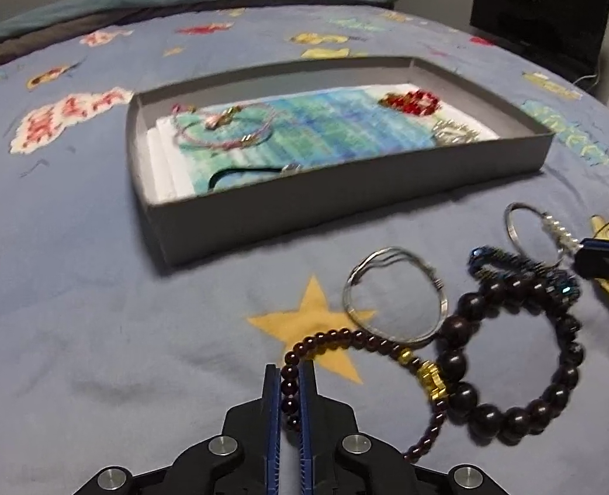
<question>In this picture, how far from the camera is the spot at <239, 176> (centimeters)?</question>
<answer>21.7</answer>
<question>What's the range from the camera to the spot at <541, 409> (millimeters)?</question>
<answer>120</answer>
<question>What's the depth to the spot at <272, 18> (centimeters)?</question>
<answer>75.6</answer>
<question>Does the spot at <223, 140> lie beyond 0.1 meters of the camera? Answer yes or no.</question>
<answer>yes</answer>
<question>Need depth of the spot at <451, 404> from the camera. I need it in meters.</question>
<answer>0.124</answer>
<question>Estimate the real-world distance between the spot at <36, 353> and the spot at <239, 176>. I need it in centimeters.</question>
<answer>15.2</answer>
